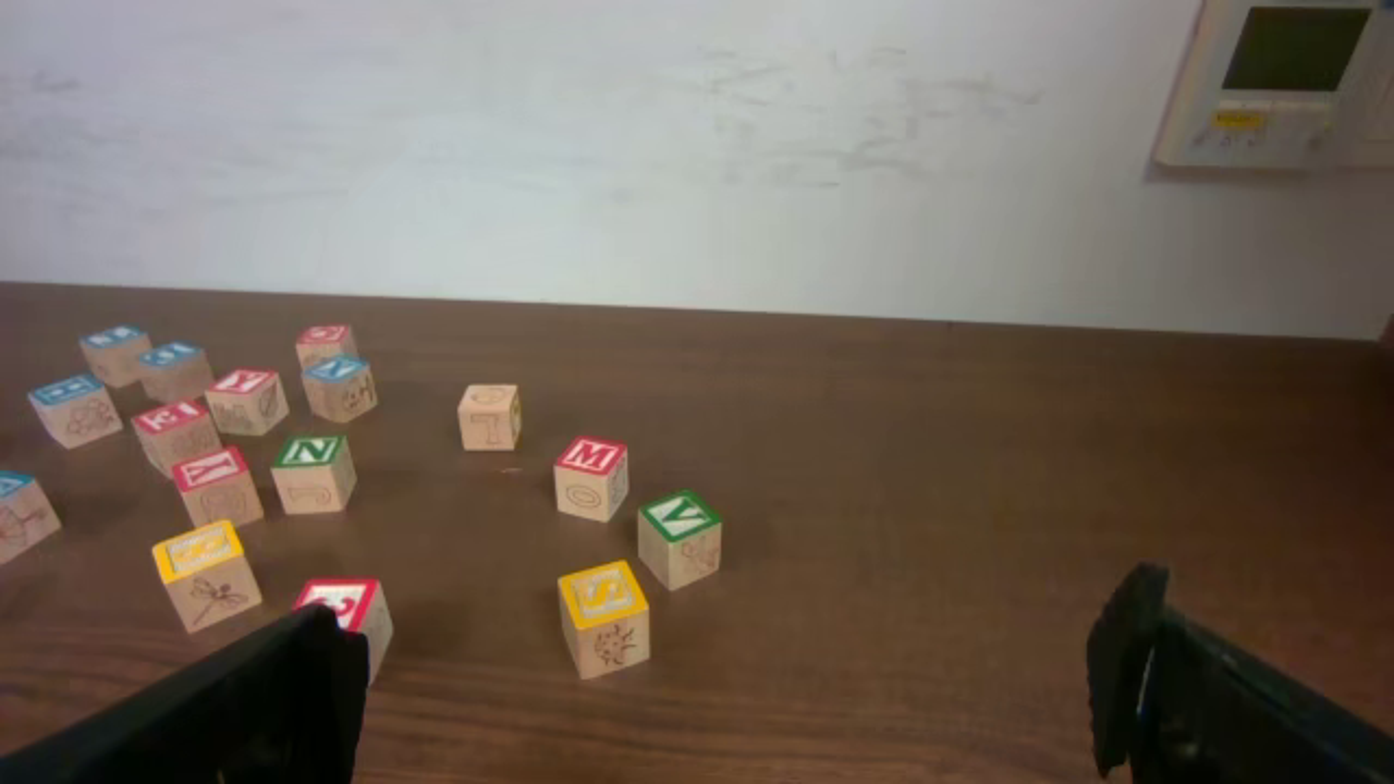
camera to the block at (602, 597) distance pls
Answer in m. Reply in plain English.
It's roughly 0.287 m from the lens.
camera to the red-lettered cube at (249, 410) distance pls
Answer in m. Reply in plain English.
It's roughly 0.429 m from the lens.
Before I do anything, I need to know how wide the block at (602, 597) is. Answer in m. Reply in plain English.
Around 0.034 m, I'd say.
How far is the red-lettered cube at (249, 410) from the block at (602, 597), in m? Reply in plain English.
The distance is about 0.283 m.
